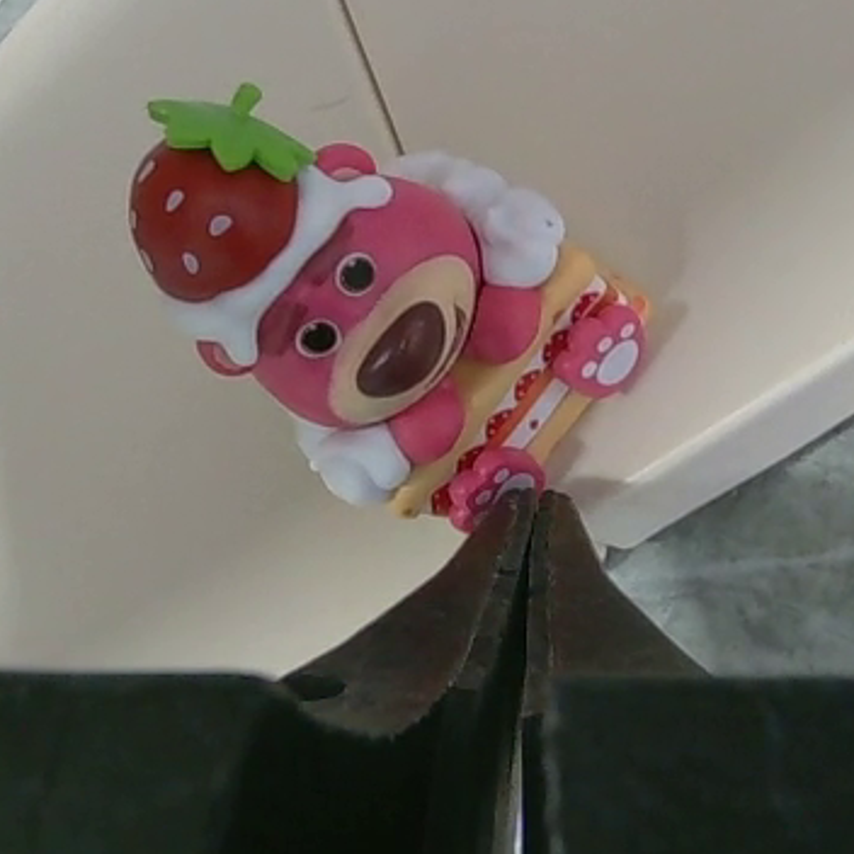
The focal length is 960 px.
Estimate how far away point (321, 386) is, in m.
0.12
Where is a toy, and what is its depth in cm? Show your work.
Pixel: (413, 304)
Opposite edges: (259, 383), (477, 165)
Size in the image = √((477 − 259)² + (383 − 165)²) = 308 px
True size ≈ 4.3 cm
Depth = focal length × true size ÷ size in the image = 960 × 4.3 ÷ 308 = 13.4 cm
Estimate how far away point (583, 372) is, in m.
0.14
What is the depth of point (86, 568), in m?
0.22
